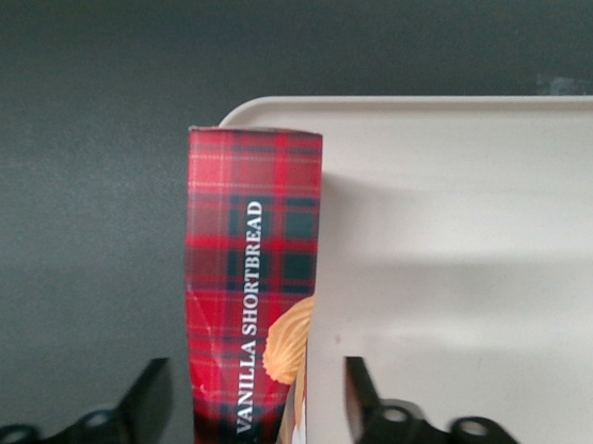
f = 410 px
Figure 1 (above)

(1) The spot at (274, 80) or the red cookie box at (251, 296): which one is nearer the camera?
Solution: red cookie box at (251, 296)
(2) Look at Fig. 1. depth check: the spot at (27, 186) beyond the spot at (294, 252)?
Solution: Yes.
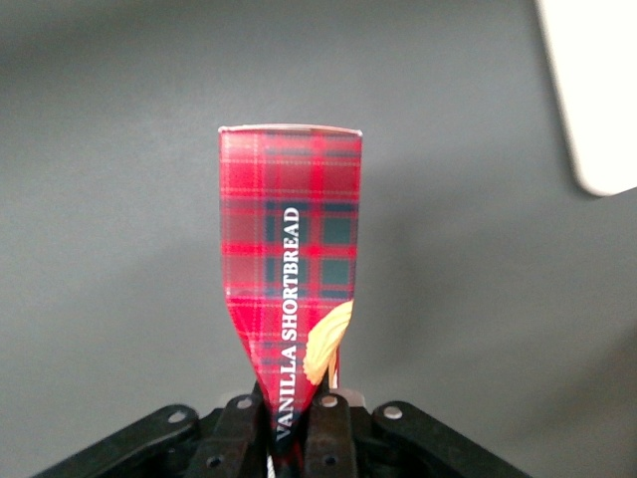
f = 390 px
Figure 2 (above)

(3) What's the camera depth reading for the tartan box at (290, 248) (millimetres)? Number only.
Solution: 111
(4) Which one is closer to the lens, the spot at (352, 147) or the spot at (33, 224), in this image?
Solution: spot at (352, 147)
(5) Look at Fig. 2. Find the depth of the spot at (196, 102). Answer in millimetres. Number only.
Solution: 375
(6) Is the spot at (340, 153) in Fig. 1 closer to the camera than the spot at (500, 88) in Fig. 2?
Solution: Yes.
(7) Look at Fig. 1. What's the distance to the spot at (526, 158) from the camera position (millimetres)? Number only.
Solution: 230
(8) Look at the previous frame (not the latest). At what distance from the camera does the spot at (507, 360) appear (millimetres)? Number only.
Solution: 228
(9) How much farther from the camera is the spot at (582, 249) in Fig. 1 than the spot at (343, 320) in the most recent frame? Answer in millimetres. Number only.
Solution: 114
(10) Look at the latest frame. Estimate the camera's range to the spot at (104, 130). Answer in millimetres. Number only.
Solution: 377
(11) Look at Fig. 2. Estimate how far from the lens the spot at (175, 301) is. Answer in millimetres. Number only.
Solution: 411
